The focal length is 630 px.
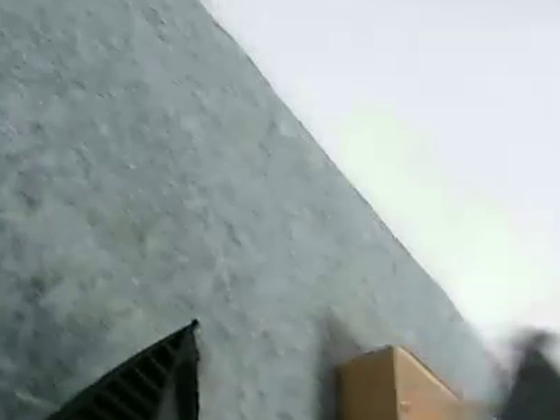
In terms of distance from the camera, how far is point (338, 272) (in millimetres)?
438

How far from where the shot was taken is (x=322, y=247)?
0.435 metres

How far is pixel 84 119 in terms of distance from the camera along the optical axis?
0.292 meters

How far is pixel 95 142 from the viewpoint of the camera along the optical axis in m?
0.292

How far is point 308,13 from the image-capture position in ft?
1.443

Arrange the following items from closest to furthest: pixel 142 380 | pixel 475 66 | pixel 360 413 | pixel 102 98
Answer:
pixel 142 380 → pixel 102 98 → pixel 360 413 → pixel 475 66

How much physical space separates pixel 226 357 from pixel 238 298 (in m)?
0.038

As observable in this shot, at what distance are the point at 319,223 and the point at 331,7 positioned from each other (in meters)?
0.143

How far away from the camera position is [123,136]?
31.0cm

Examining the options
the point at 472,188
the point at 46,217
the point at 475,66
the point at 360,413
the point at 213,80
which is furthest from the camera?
the point at 472,188

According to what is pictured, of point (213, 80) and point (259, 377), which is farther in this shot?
point (213, 80)

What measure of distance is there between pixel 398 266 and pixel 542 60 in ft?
0.598

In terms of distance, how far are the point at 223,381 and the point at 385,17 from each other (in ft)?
0.886

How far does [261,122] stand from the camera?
0.436 m

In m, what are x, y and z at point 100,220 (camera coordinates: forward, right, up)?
(0.272, -0.079, -0.004)

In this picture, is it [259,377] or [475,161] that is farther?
[475,161]

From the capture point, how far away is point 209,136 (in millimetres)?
375

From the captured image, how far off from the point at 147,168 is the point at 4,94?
7.9cm

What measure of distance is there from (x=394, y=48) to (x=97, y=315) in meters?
0.295

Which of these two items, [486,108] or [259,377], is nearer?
[259,377]

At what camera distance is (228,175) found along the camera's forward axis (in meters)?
0.375

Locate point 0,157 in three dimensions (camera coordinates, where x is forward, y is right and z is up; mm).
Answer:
(242, -110, 21)

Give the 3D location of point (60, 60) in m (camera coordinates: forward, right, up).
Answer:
(0.296, -0.103, 0.070)
